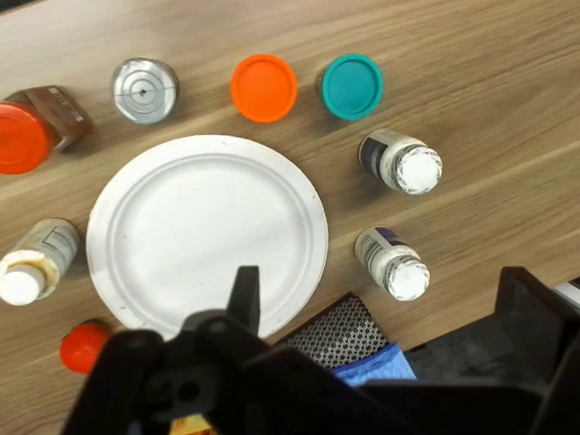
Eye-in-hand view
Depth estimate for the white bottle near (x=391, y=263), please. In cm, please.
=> 39.1
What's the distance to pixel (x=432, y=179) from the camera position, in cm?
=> 35.8
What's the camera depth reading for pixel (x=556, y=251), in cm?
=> 50.7
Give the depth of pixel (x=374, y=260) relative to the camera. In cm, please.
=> 40.9
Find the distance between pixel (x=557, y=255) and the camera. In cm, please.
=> 50.8
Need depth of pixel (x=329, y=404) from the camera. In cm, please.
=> 8.1
